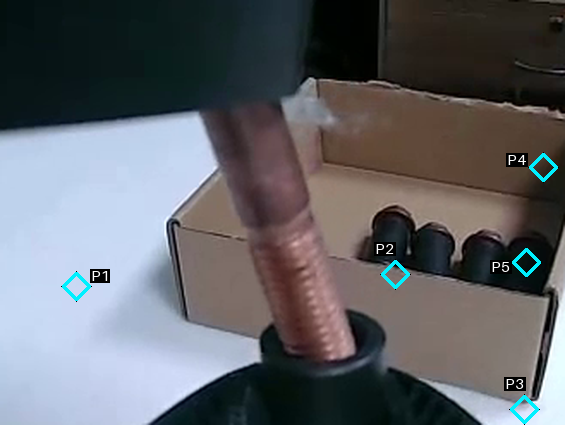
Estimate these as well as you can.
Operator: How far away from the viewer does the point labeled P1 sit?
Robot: 363 mm
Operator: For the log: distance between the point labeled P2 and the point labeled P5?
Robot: 84 mm
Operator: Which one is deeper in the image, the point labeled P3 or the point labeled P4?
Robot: The point labeled P4
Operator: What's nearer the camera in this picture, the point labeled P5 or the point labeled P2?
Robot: The point labeled P2
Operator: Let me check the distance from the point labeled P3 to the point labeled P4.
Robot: 153 mm
